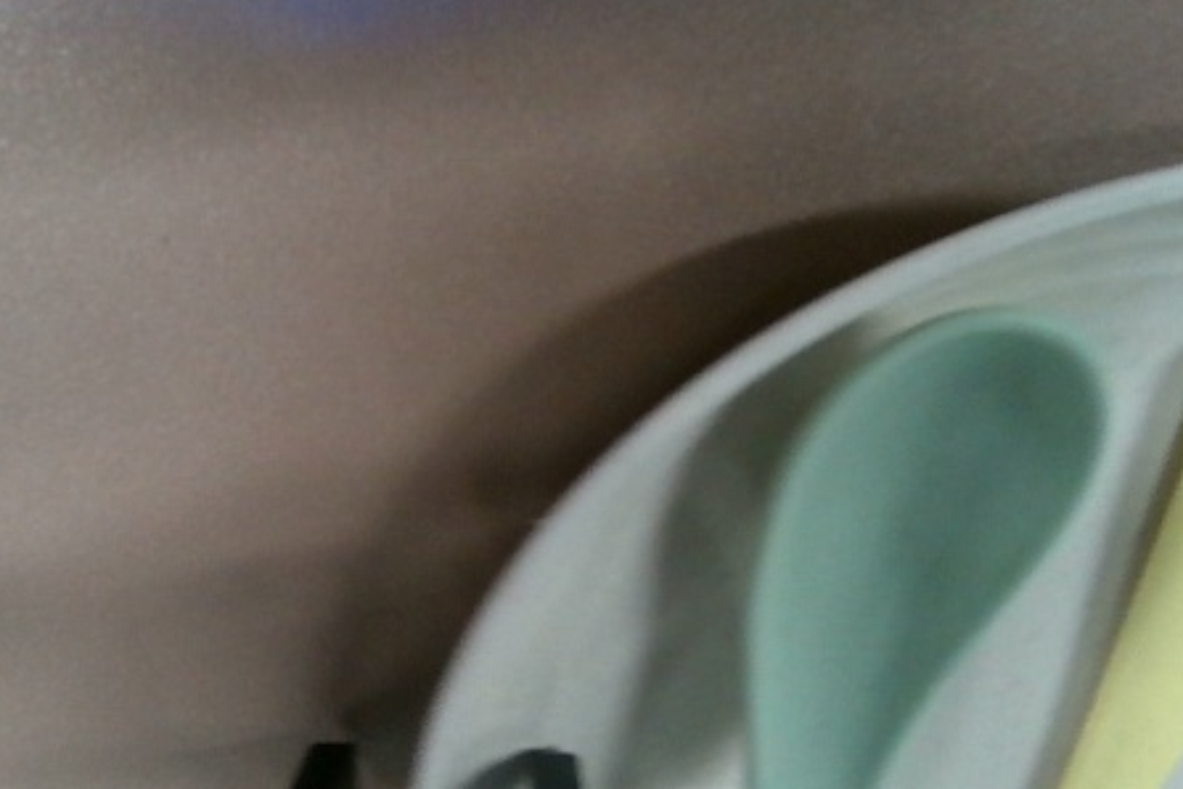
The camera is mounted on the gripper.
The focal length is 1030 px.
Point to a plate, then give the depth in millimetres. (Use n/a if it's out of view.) (x=625, y=687), 145 mm
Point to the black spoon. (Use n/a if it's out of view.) n/a
